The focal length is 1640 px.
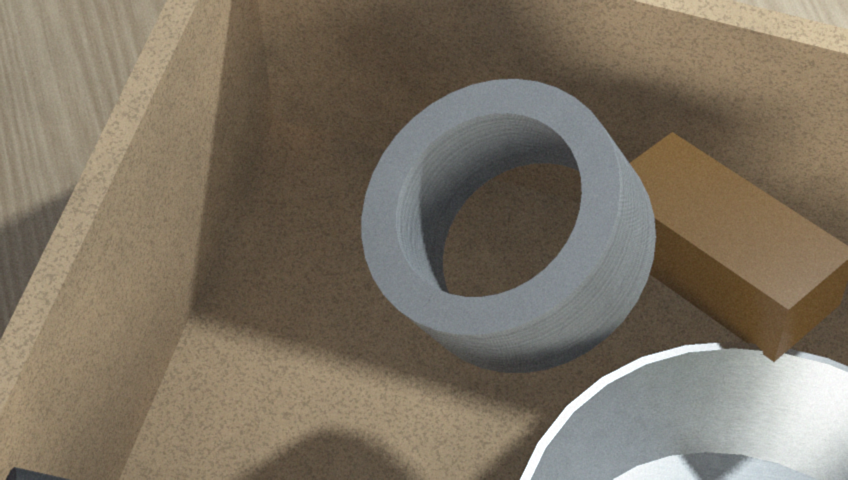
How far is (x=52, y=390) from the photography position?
631 mm

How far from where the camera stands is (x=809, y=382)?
654 mm

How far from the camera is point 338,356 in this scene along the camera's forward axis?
30.74 inches

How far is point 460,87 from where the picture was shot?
76.9 centimetres

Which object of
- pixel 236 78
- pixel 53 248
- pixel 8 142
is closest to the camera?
pixel 53 248

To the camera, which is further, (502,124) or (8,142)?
(8,142)

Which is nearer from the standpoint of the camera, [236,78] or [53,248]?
[53,248]

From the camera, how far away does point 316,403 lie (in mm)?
769

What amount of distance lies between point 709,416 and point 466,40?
203mm

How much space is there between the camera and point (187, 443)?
2.490 feet

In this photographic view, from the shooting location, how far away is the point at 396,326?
78.9 centimetres

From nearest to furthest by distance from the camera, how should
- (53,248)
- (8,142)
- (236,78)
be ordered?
(53,248), (236,78), (8,142)

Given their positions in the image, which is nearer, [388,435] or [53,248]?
[53,248]

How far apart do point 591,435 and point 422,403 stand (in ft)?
0.541

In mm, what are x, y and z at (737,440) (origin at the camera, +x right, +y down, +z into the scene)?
(126, 81, 661)

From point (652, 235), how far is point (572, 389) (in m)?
0.150

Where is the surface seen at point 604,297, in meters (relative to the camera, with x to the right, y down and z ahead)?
(0.068, 0.022, 0.618)

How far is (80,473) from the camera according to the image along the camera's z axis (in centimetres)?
69.2

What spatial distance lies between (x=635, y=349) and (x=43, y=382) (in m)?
0.294

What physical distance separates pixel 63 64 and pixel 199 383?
8.03 inches

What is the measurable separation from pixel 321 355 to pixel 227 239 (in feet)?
0.261

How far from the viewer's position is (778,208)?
657 millimetres

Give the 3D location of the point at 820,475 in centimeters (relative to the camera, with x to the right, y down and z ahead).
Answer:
(16.1, 9.6, 66.8)
